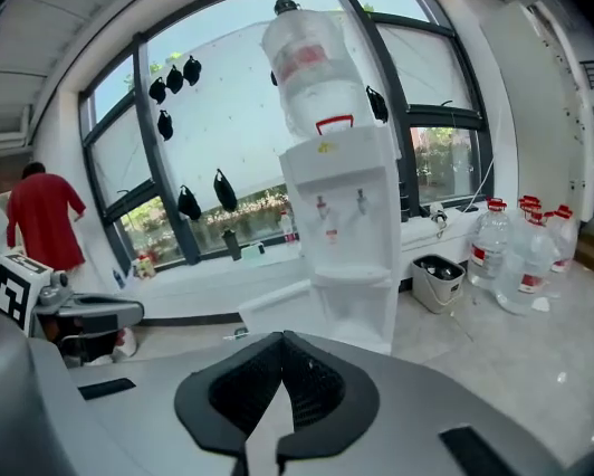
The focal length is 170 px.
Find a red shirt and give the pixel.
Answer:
(46, 225)

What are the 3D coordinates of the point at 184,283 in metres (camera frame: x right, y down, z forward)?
(-0.722, 0.285, 0.929)

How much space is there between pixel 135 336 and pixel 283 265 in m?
1.485

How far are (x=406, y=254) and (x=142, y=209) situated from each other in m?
1.983

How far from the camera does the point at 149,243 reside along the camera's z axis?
48.20 inches

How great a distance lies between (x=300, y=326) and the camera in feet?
2.133

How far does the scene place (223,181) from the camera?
3.488 ft

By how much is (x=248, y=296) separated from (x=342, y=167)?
86.2 centimetres

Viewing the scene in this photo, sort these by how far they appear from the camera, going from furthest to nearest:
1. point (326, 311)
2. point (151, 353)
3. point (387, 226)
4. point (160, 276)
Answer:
1. point (160, 276)
2. point (151, 353)
3. point (326, 311)
4. point (387, 226)

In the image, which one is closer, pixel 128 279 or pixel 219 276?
pixel 219 276

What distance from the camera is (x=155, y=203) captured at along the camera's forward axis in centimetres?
110.1

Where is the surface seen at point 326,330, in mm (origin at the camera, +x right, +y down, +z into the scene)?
(134, 396, 669)

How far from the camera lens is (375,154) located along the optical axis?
37.2 centimetres

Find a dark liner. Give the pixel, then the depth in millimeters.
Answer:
(434,269), 833 millimeters

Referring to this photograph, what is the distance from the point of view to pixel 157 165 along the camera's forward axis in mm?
947

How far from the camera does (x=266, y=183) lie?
43.31 inches

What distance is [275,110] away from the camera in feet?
3.110

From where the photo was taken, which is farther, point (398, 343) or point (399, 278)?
point (398, 343)

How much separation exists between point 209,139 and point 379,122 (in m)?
1.120
